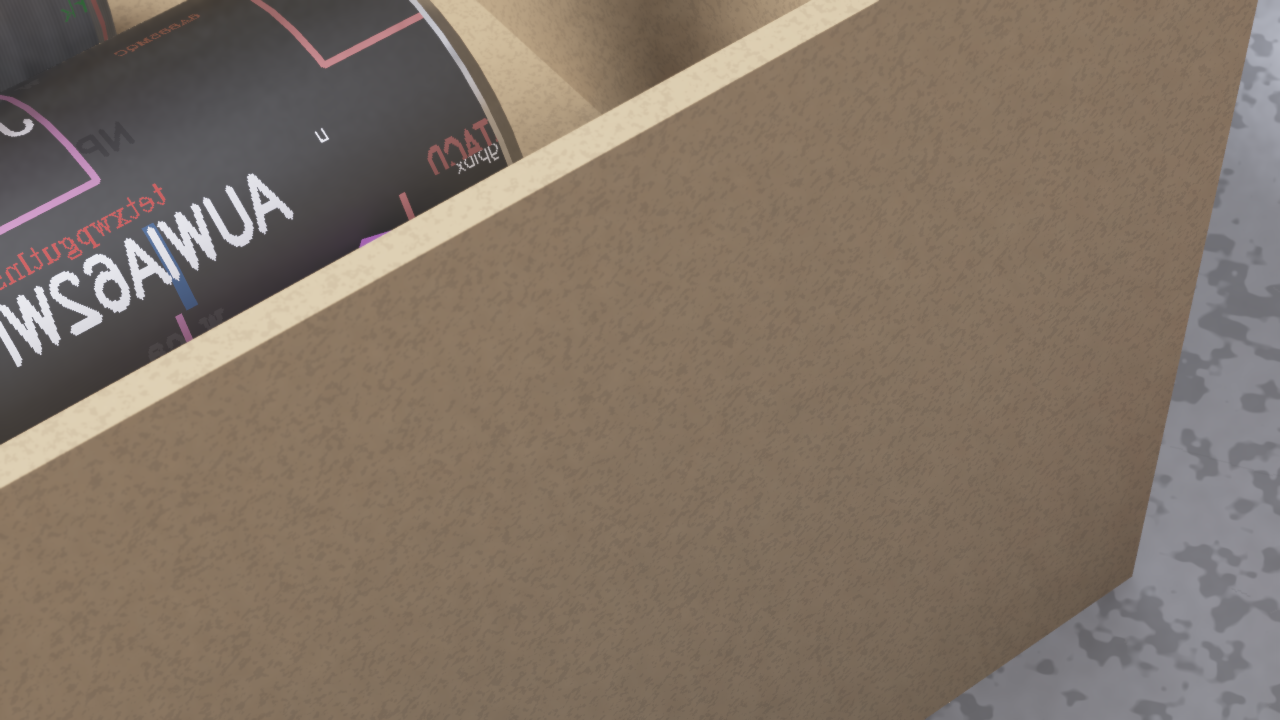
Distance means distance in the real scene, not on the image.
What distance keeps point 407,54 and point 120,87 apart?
0.045 meters

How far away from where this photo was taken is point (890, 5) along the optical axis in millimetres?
353

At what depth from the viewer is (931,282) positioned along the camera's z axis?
0.401m

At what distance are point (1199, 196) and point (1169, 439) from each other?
0.100 meters

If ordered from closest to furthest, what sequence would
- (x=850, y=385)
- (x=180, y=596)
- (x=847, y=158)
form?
(x=180, y=596) → (x=847, y=158) → (x=850, y=385)

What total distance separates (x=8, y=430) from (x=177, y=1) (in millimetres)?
166

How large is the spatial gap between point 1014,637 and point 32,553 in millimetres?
219

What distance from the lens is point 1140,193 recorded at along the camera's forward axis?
1.390 ft

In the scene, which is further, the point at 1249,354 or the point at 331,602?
the point at 1249,354

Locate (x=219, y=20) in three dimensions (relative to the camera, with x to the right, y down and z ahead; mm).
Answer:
(-67, -54, 485)

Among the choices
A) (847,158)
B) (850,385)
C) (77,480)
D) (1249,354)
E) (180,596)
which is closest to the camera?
(77,480)

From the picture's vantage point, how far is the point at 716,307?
370mm

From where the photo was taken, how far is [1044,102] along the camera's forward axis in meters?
0.391

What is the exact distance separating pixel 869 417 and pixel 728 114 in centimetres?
7.9

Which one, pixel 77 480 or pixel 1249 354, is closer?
pixel 77 480

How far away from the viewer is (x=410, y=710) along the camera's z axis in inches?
15.07

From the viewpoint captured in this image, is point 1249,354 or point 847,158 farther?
point 1249,354

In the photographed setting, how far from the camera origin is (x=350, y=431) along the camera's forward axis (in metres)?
0.336

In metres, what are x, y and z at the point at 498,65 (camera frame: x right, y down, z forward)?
(-0.027, -0.056, 0.583)

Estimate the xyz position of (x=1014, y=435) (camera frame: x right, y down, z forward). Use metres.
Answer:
(0.055, 0.011, 0.446)

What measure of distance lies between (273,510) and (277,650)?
0.025 m

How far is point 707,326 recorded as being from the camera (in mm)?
371

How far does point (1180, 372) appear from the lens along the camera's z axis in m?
0.538
